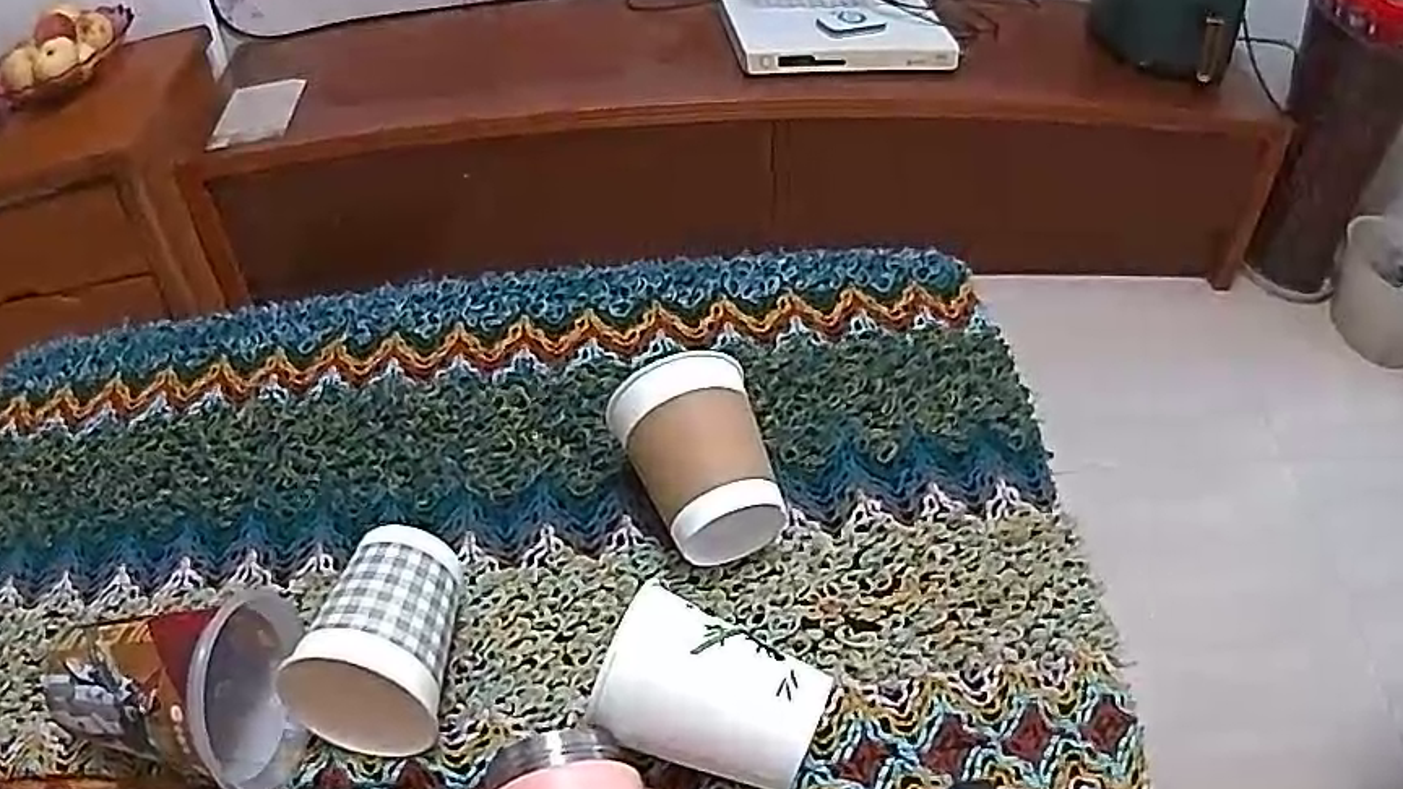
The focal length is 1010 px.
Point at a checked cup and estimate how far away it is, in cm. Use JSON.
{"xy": [384, 638], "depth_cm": 39.3}
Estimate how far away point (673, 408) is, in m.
0.461
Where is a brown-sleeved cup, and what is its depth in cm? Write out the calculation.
Location: (695, 457)
Edges: (660, 359), (736, 560)
Size in pixels = sqrt((736 - 660)^2 + (560 - 359)^2) = 215 px
True size: about 10.0 cm
Depth = focal length * true size / size in pixels = 1010 * 10.0 / 215 = 47.0 cm
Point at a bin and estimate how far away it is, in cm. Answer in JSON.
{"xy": [1394, 289], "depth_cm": 133.5}
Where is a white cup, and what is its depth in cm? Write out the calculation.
Location: (712, 687)
Edges: (605, 650), (812, 740)
Size in pixels = sqrt((812 - 605)^2 + (740 - 650)^2) = 226 px
True size: about 8.7 cm
Depth = focal length * true size / size in pixels = 1010 * 8.7 / 226 = 38.9 cm
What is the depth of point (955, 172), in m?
1.388
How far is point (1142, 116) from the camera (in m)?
1.291
